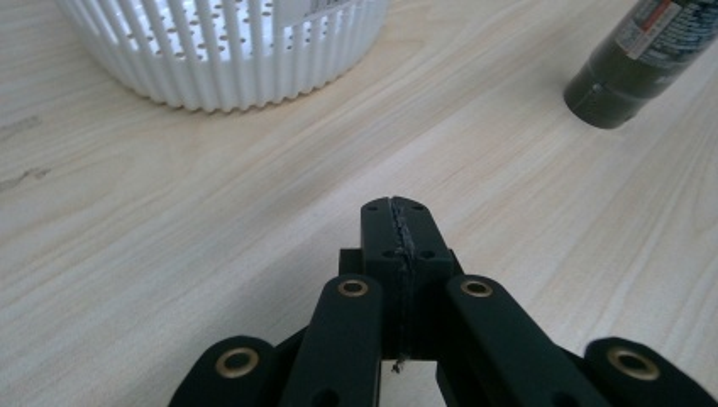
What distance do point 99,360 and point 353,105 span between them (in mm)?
140

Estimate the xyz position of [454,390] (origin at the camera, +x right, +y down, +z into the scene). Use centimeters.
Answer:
(1.8, 3.6, 7.0)

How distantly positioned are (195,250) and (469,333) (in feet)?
0.35

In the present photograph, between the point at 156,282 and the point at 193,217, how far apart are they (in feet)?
0.09

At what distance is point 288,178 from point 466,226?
0.08 metres

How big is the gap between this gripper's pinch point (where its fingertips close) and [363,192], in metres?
0.04

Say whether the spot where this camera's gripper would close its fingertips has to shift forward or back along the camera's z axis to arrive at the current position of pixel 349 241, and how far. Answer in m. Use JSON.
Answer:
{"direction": "forward", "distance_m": 0.030}

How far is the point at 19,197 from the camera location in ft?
0.43

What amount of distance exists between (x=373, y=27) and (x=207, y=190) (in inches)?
4.28

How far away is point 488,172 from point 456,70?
6.9 centimetres

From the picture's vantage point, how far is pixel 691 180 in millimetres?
190

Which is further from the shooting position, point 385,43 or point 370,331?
point 385,43

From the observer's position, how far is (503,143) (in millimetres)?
183

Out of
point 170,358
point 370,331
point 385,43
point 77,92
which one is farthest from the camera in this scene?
point 385,43

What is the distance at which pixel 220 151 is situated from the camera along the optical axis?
15.5 cm

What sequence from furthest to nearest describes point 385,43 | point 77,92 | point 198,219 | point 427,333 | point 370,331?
point 385,43, point 77,92, point 198,219, point 427,333, point 370,331

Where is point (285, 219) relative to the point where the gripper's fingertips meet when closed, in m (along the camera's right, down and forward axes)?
(-0.039, -0.001, 0.031)

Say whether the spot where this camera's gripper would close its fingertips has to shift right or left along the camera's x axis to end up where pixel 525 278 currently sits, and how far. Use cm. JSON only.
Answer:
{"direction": "right", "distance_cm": 5.8}

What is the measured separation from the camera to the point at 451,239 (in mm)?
151

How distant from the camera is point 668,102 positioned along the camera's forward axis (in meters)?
0.22

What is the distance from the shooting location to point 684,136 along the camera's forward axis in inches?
8.16

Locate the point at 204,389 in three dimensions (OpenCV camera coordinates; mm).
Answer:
(-22, 26, 52)

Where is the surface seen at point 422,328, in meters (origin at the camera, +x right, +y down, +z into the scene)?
(0.014, 0.028, 0.082)

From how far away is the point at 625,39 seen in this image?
16.7cm

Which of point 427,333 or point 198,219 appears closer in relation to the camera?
point 427,333

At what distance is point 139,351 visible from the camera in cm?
11.4
